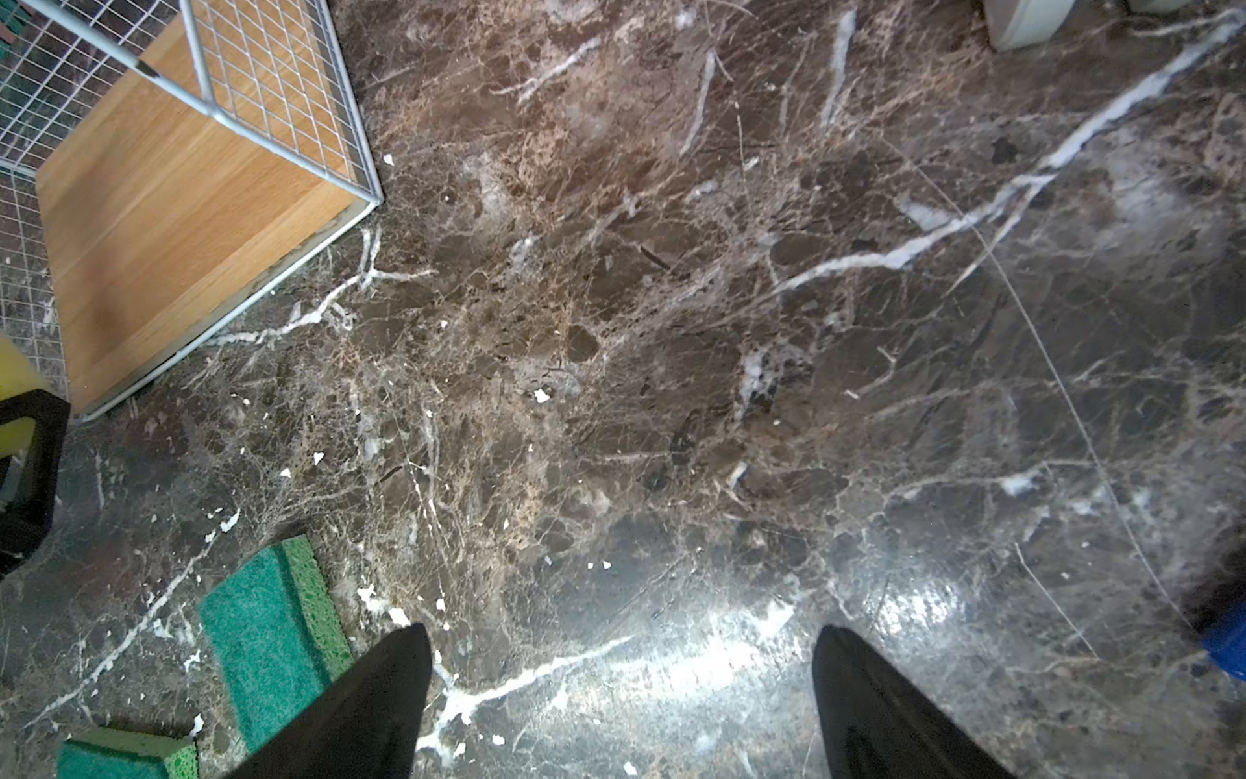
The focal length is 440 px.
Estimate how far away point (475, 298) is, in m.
0.226
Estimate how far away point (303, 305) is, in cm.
26.5
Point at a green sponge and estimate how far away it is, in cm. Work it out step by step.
Location: (270, 618)
Opposite edges: (220, 664), (338, 620)
Size in pixels = √((338 - 220)² + (664 - 620)²) = 126 px
Actual size ≈ 7.4 cm
Distance from the camera = focal length × actual size / size in pixels = 440 × 7.4 / 126 = 25.8 cm
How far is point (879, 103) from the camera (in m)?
0.170
